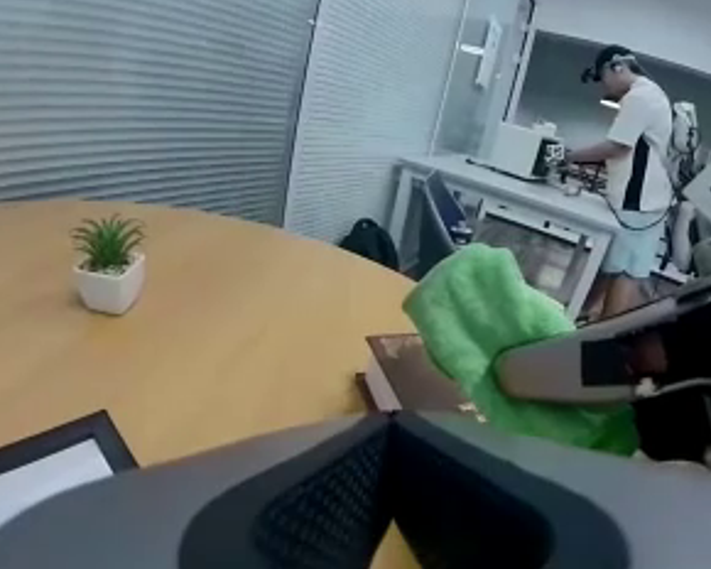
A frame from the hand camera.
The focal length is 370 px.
the spot at (339, 258) observed depth (centimetres) = 54.8
the spot at (153, 457) distance to camera (centimetres) = 21.8
the spot at (106, 278) distance to camera (centimetres) = 30.4
estimated depth of the spot at (403, 148) (centimetres) = 166.3
